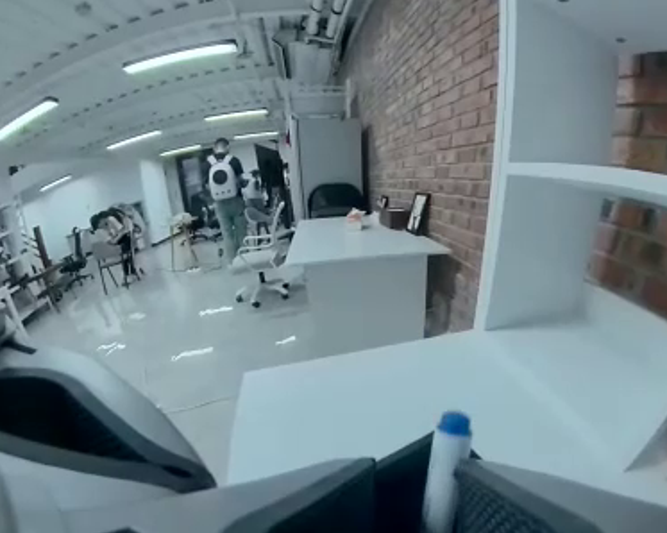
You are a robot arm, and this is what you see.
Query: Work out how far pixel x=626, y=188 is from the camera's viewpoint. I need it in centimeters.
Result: 14.6 centimeters
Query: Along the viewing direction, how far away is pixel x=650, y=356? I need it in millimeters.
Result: 206 millimeters
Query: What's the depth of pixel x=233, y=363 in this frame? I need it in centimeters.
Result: 173.0 centimeters
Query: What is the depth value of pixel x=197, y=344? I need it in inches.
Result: 80.5 inches
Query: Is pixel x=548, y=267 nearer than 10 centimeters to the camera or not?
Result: No
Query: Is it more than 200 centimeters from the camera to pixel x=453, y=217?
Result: No
